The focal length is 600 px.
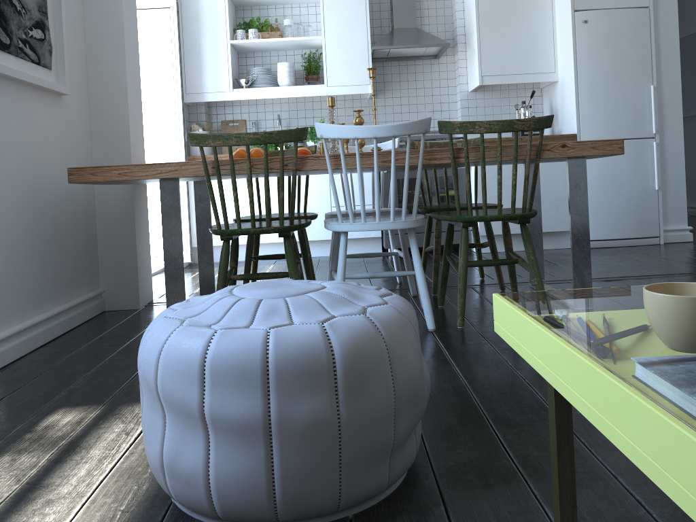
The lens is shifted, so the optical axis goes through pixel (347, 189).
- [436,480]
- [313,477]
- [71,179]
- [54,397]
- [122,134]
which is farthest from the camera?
[122,134]

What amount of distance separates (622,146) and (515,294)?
106 inches

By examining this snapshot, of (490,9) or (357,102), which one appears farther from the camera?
(357,102)

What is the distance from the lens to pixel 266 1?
17.1 ft

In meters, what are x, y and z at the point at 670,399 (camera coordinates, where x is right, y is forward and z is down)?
(4.27, 7.93, 2.79)

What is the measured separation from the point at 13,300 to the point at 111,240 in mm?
830

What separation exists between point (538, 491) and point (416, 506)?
0.77 feet

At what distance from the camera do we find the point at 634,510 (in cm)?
105

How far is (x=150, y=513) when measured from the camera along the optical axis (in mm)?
1126

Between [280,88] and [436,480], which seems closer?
[436,480]

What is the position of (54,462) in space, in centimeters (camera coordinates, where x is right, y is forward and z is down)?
(-67, 136, 62)

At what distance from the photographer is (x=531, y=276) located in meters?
3.15

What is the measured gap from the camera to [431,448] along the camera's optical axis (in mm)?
1336

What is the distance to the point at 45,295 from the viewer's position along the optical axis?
99.6 inches

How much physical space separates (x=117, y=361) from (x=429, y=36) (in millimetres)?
3721

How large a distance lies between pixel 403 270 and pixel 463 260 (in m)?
1.58

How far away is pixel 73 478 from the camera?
1277mm

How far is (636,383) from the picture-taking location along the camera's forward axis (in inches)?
311

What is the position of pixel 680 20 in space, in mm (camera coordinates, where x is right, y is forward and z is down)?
(3881, 6996, -1982)

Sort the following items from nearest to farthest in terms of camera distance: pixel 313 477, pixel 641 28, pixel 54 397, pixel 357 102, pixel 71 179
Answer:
1. pixel 313 477
2. pixel 54 397
3. pixel 71 179
4. pixel 641 28
5. pixel 357 102

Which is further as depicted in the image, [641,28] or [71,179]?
[641,28]

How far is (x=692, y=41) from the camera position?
6743mm

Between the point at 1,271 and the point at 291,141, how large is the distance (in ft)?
3.86
